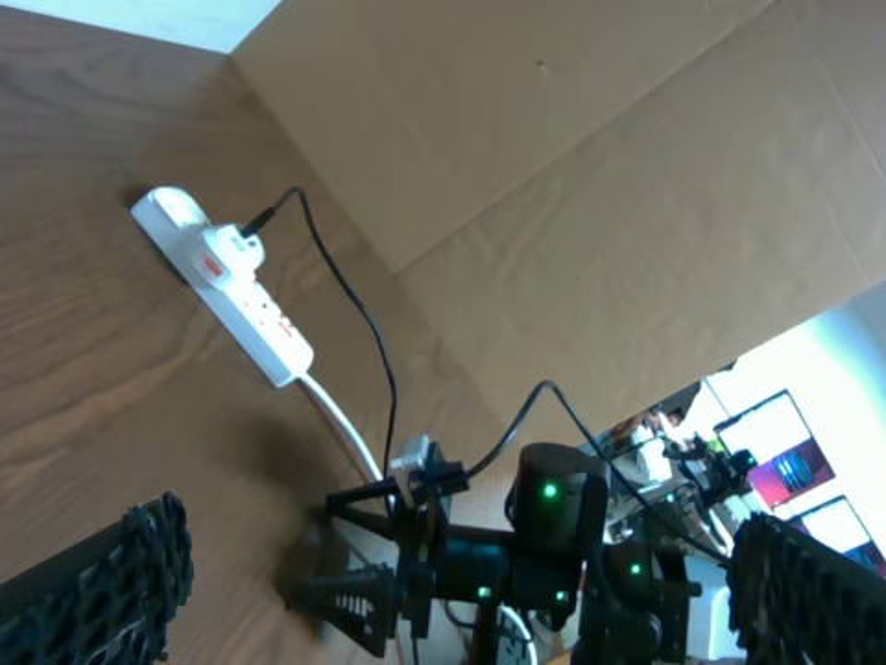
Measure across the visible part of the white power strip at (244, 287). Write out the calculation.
Real size ≈ 20.6 cm
Edges: (160, 187), (309, 364)
Apparent size = √((309 − 160)² + (364 − 187)²) = 231 px
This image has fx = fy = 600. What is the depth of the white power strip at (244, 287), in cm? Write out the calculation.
Depth = focal length × real size ÷ apparent size = 600 × 20.6 ÷ 231 = 53.5 cm
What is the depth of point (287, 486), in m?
0.500
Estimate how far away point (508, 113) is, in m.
0.866
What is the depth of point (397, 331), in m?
0.867
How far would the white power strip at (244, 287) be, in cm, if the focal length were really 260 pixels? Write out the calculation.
Depth = focal length × real size ÷ apparent size = 260 × 20.6 ÷ 231 = 23.2 cm
